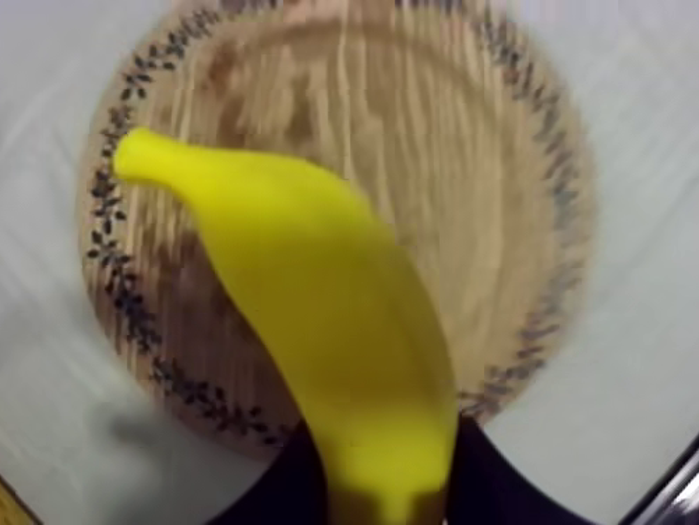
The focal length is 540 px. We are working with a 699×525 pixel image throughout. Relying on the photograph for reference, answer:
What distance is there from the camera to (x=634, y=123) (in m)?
0.32

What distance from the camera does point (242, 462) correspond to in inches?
13.03

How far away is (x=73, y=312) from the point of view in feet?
1.05

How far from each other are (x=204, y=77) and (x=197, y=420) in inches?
8.39

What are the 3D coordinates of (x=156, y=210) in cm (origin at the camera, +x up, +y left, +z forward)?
(3.2, 11.7, 31.4)

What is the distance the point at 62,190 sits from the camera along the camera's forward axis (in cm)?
31.6

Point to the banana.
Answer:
[321,307]

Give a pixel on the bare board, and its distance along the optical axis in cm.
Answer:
(462,169), 31.7 cm

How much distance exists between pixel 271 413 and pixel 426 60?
0.773ft

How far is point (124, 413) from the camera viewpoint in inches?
12.83

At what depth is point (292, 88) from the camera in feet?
1.02

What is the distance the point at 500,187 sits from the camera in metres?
0.32

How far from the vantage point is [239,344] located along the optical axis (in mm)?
318

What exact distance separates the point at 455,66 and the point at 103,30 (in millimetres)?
232

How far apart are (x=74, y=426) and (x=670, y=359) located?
1.390 ft

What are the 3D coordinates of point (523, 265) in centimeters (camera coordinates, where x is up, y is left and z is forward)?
(-0.2, -10.7, 32.0)
